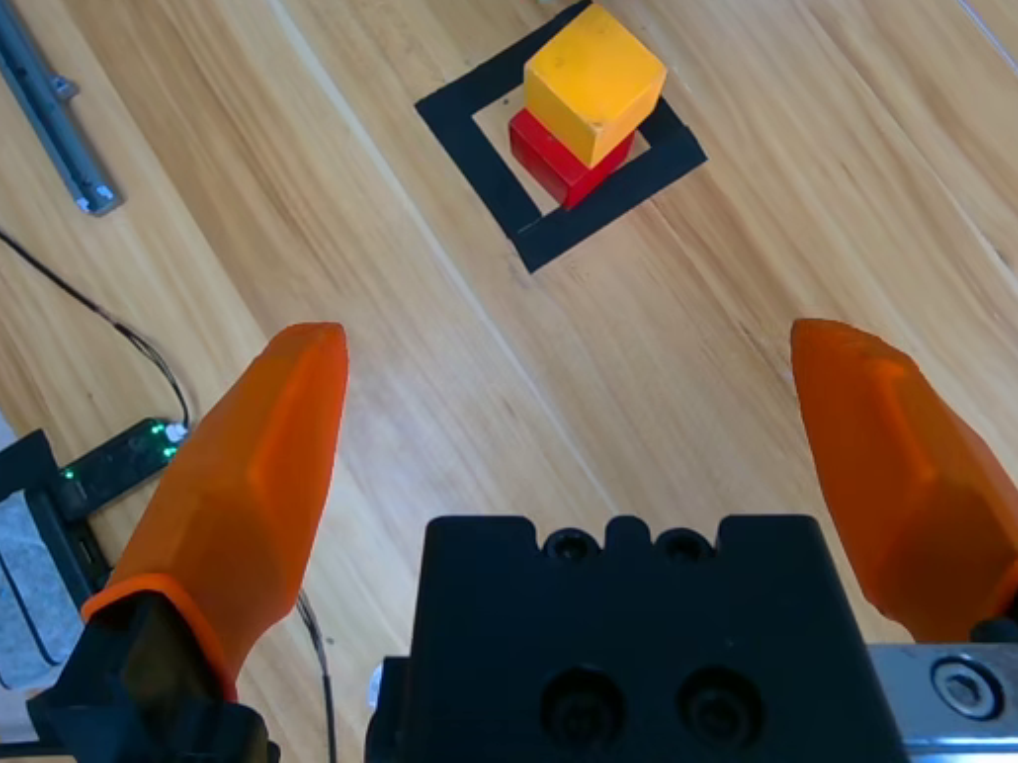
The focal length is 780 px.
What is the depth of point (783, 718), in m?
0.063
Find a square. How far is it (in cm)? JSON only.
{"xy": [536, 234], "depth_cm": 36.7}
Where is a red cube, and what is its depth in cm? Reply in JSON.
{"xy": [546, 159], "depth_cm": 33.9}
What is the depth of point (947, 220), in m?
0.367
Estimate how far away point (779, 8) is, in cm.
38.5
